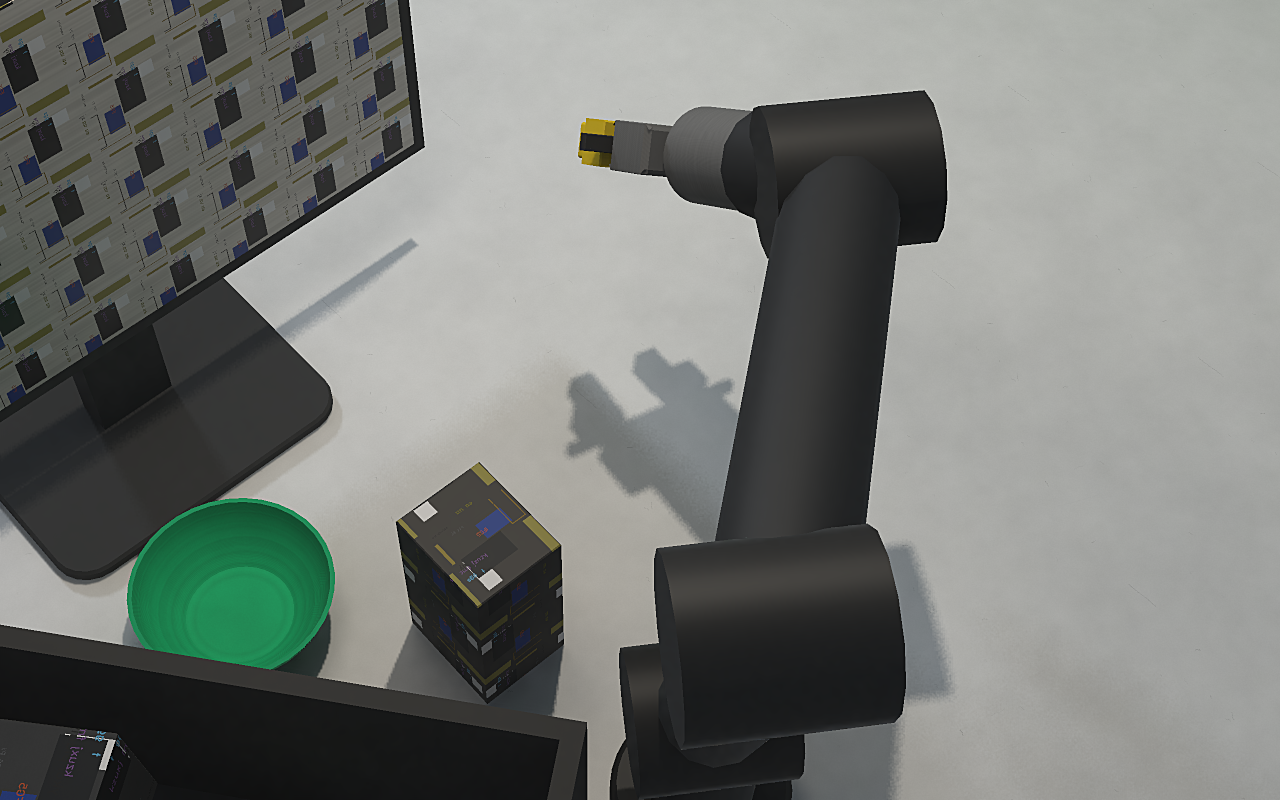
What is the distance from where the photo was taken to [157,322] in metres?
1.383

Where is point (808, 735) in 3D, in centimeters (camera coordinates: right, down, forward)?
(10.6, 21.1, 122.8)

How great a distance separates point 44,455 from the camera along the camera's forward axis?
132.0 cm

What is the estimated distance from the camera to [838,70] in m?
1.545

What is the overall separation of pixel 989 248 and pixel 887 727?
39.9 centimetres

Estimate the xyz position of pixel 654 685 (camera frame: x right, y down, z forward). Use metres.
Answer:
(0.008, 0.154, 1.051)

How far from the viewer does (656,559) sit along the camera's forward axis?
82.4 cm

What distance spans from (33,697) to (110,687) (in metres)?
0.062

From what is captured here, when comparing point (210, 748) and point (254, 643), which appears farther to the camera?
point (254, 643)

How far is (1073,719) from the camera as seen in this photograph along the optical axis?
1237 millimetres

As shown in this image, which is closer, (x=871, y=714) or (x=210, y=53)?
(x=871, y=714)

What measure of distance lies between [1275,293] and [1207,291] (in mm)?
50

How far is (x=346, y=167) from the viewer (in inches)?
51.81

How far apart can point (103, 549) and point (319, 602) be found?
15.4cm

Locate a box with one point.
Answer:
[483,581]

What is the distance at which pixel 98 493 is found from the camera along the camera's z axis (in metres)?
1.304

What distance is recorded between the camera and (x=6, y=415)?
4.042 feet

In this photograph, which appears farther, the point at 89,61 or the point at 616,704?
the point at 616,704
